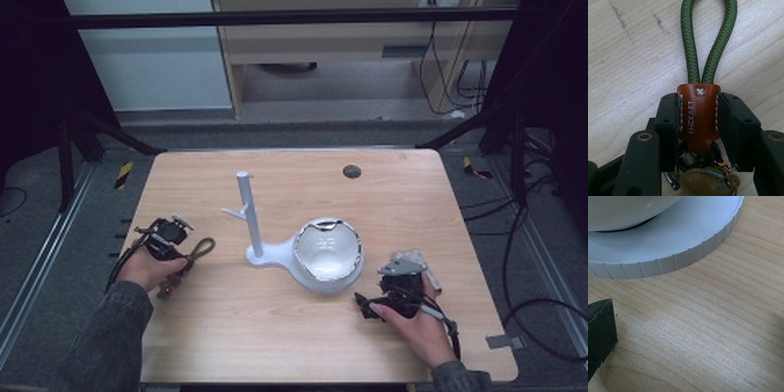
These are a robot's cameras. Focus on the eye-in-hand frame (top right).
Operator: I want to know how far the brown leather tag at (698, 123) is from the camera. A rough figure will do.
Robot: approximately 9 cm
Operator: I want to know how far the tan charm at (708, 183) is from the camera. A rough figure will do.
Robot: approximately 8 cm
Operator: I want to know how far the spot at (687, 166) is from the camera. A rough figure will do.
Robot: approximately 9 cm
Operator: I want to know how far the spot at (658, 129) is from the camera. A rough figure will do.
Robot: approximately 7 cm
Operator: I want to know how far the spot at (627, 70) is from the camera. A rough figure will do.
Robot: approximately 11 cm
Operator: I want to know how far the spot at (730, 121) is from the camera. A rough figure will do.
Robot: approximately 8 cm
